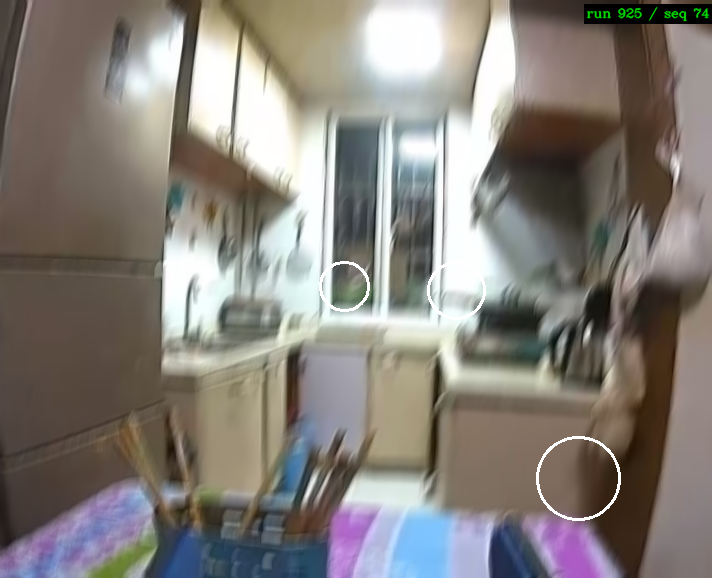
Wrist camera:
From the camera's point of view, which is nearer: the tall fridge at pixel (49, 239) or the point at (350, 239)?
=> It's the tall fridge at pixel (49, 239).
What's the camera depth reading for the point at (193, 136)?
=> It's about 2.09 metres away.
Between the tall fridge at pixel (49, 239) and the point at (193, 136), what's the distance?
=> About 1.28 metres apart.
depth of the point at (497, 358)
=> 2.17 metres or so.
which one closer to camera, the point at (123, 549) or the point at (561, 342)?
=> The point at (123, 549) is the nearer one.
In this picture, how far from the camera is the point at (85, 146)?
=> Estimated at 1.01 metres.
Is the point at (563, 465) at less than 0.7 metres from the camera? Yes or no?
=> No.
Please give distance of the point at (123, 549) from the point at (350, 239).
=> The distance is about 3.22 metres.
